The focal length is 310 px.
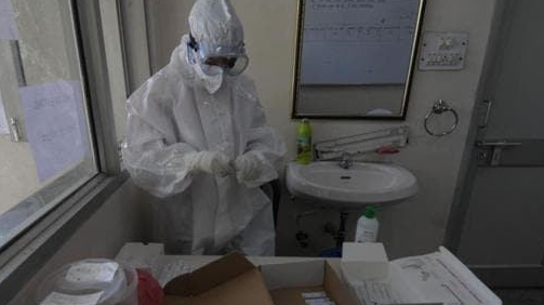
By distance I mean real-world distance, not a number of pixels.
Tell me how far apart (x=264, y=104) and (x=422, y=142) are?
85 cm

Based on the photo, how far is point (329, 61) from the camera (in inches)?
62.2

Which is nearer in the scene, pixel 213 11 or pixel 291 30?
pixel 213 11

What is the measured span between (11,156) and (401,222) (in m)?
1.82

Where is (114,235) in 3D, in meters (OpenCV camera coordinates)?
(-0.47, 0.25, 0.90)

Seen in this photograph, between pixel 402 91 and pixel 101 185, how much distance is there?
56.5 inches

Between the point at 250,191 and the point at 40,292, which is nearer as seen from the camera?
the point at 40,292

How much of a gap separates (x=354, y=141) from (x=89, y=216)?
1.31 m

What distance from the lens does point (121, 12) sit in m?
1.31

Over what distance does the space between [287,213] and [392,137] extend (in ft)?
2.25

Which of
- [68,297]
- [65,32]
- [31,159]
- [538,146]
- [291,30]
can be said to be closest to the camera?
[68,297]

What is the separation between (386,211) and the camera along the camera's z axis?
1.82 metres

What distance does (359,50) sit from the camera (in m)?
1.57

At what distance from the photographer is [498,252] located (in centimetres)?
203

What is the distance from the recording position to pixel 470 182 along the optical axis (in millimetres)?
1860

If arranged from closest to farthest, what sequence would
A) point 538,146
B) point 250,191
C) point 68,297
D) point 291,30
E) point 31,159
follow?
point 68,297, point 31,159, point 250,191, point 291,30, point 538,146

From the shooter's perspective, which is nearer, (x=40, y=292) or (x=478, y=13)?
(x=40, y=292)

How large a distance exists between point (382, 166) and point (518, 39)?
891 mm

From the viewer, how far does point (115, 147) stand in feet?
3.25

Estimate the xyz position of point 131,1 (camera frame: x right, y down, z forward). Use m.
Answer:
(-0.60, -0.64, 1.31)

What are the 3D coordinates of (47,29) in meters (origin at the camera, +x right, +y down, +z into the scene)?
(-0.60, -0.33, 0.80)

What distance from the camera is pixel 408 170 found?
1740 millimetres

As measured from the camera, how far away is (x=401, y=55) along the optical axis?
1.59 meters
